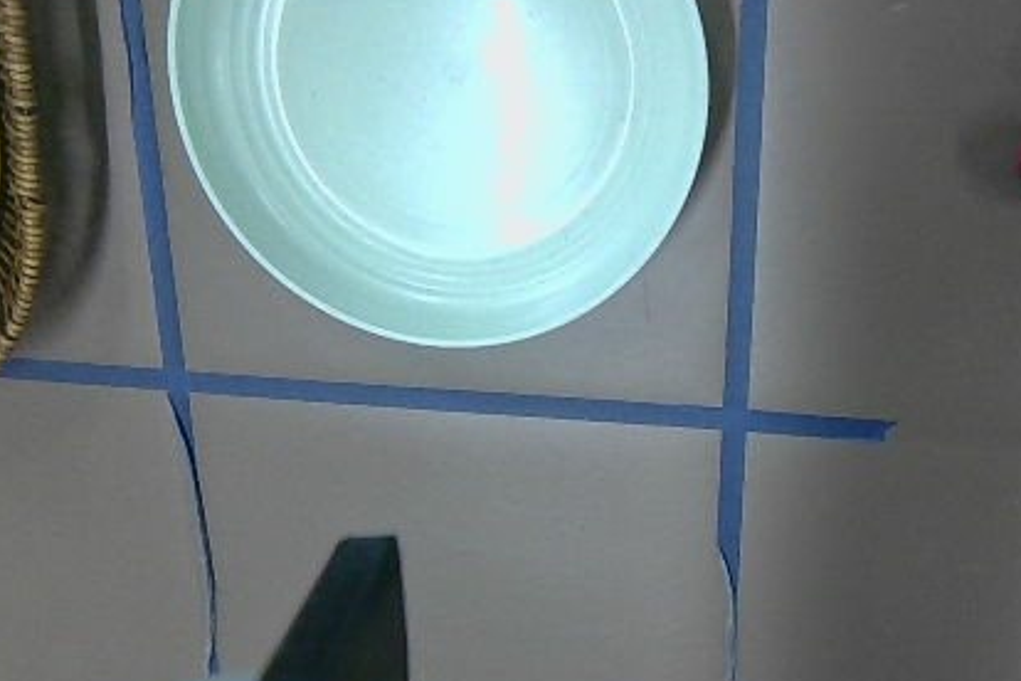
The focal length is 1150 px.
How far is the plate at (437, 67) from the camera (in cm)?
41.7
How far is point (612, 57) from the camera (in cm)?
41.1
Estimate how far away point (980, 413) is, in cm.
44.5
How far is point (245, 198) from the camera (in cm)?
43.5
